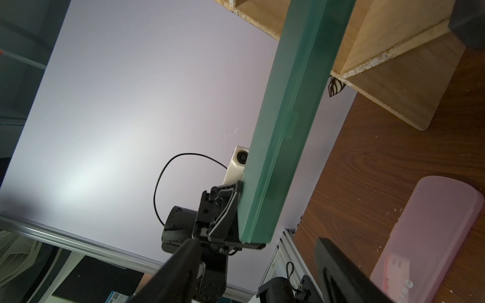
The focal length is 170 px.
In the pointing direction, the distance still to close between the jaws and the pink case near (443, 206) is 13 cm.
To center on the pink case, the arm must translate right.
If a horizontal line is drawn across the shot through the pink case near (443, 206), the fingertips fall below it.
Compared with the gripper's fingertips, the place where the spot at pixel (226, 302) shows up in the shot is lower.
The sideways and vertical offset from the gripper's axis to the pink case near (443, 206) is 28 cm right and 9 cm down.
